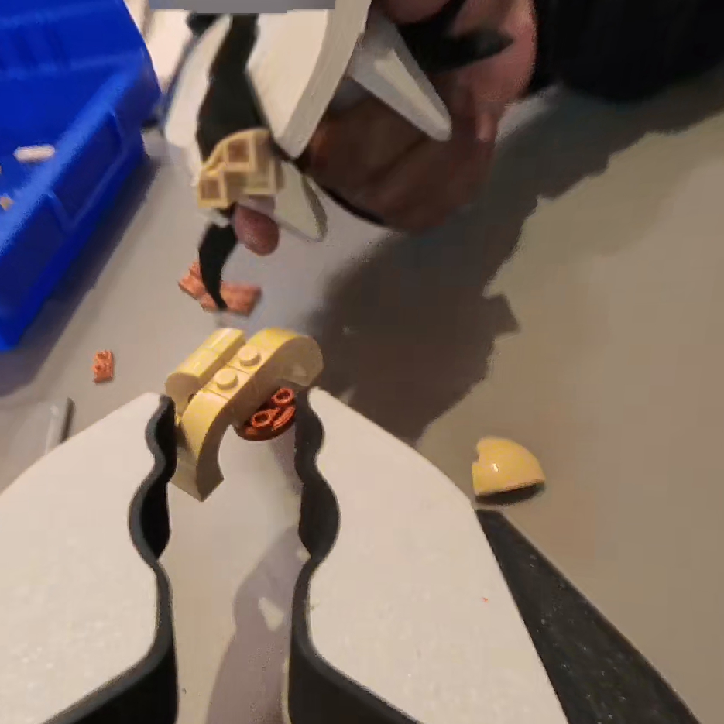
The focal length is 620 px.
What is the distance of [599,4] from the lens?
1.025 ft

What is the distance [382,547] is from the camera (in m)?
0.085

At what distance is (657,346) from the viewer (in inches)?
9.77

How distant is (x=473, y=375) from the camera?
0.244 m

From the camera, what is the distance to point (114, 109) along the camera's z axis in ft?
1.097

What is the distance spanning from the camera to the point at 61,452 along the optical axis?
0.096 m

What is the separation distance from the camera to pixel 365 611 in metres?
0.075

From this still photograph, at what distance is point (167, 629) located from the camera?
0.220 ft
